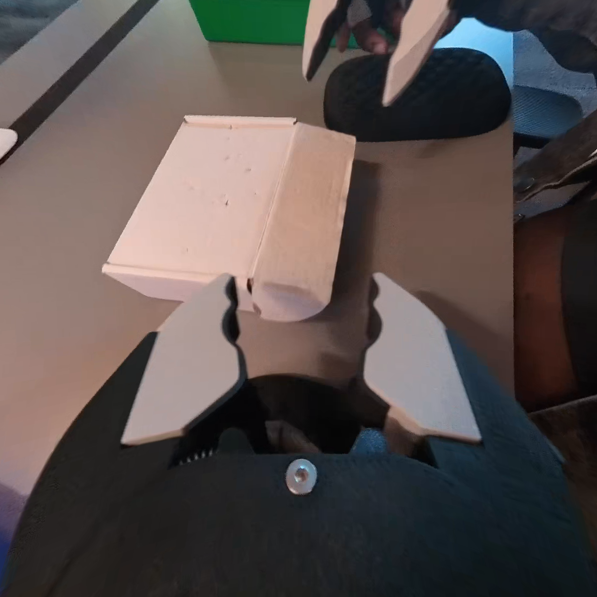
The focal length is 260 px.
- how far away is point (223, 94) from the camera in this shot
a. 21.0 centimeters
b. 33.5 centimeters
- b
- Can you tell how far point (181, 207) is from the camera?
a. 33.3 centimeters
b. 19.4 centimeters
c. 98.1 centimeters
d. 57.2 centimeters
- b
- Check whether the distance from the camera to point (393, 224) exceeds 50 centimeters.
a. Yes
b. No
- b
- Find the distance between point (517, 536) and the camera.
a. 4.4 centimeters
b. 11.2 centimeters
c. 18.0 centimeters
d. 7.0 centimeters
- a
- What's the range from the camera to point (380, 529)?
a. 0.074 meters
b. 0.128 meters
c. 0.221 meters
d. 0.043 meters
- d
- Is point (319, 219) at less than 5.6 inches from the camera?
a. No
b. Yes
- a
